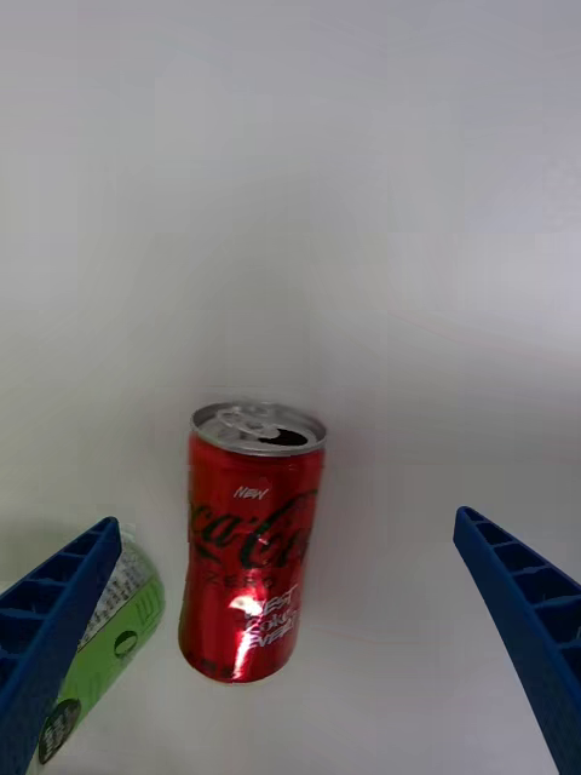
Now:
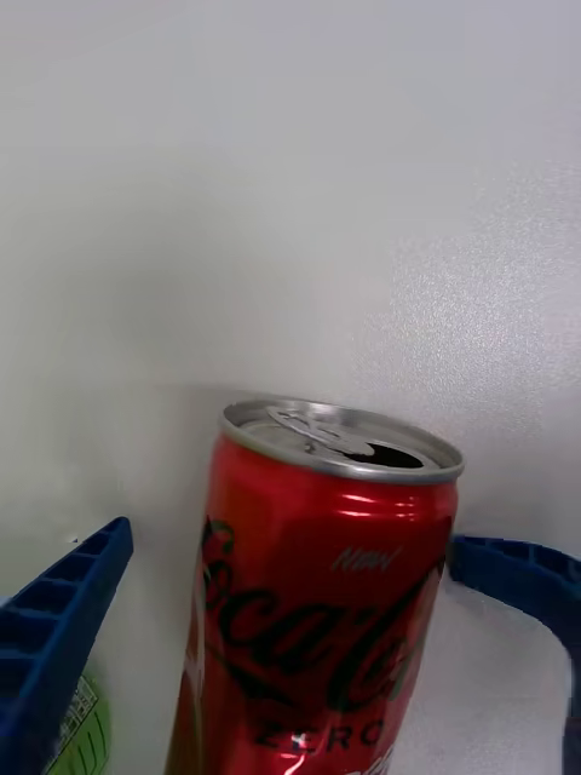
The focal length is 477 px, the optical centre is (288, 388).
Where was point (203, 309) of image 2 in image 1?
[196, 346]
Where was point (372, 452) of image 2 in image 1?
[277, 435]
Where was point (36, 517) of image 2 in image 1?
[113, 470]
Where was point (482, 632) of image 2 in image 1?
[375, 545]
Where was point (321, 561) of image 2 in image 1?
[230, 493]
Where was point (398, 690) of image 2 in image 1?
[284, 562]
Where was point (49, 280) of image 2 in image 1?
[109, 330]
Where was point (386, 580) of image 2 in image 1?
[264, 503]
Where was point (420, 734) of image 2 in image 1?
[343, 606]
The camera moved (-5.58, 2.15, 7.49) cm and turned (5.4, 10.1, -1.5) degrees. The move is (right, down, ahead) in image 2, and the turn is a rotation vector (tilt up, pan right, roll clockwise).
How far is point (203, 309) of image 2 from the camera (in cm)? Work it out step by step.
Same point in image 1: (196, 346)
Lens distortion: small
Corrected for the turn = (196, 346) rotated by (-5.4, -10.1, 1.5) degrees = (106, 387)
Parallax in x = 106 - 203 = -97 px
Pixels from centre = 106 - 288 = -182 px
Depth = (focal length · move right - pixels from centre · move ahead) / parallax = (477 · (-5.58) - (-182) · 7.49) / (-97) = (-2661.66 - (-1363.18)) / (-97) = -1298.48 / (-97) = 13.4 cm
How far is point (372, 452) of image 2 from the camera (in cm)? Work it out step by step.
Same point in image 1: (277, 435)
Lens distortion: small
Corrected for the turn = (277, 435) rotated by (-5.4, -10.1, 1.5) degrees = (189, 481)
Parallax in x = 189 - 372 = -183 px
Pixels from centre = 189 - 288 = -99 px
Depth = (focal length · move right - pixels from centre · move ahead) / parallax = (477 · (-5.58) - (-99) · 7.49) / (-183) = (-2661.66 - (-741.51)) / (-183) = -1920.15 / (-183) = 10.5 cm
